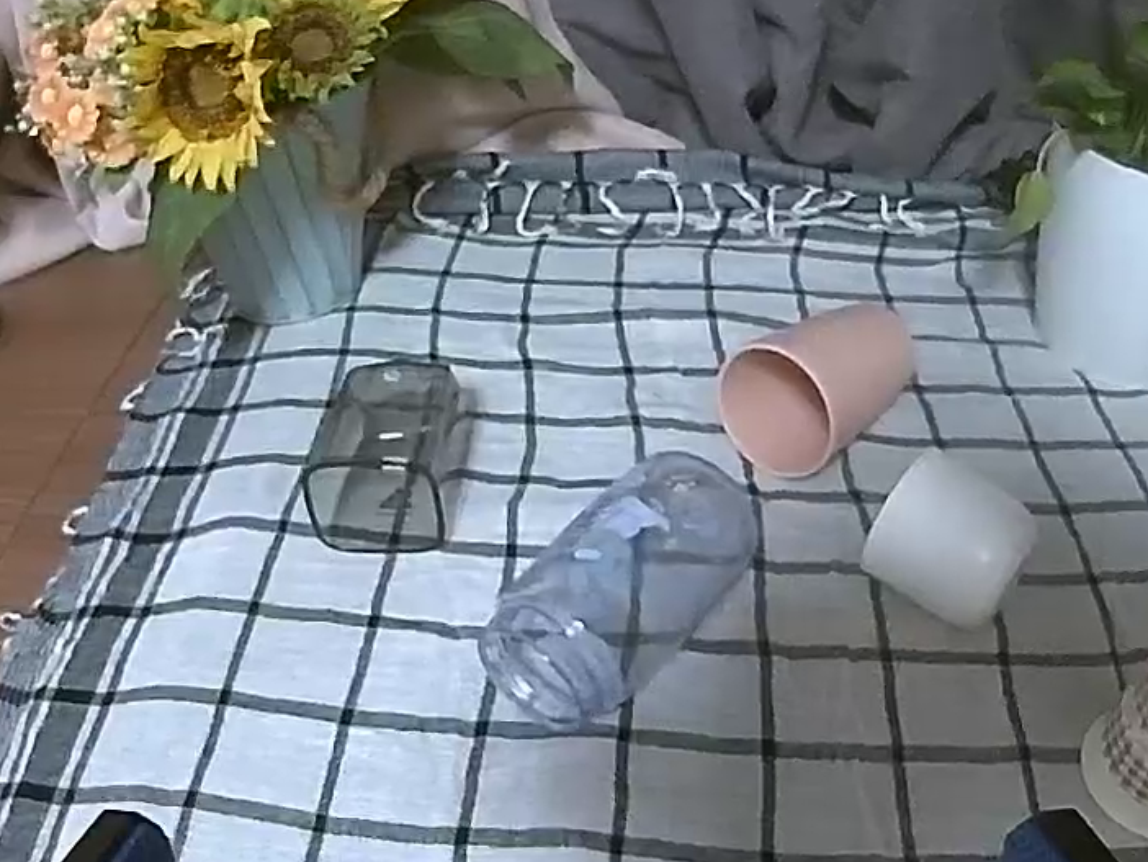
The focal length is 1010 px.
Should a person facing the camera turn left to look at the white potted plant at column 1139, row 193?
yes
Would the centre of the photo get closer to the white potted plant if the white potted plant were nudged slightly rightward?
no
Would the pink cup at column 821, row 378 sit on the right once the photo is rotated through 180 degrees?
no
If this photo were flipped upside down, would the white cup at column 947, row 540 appear above the white potted plant?
yes
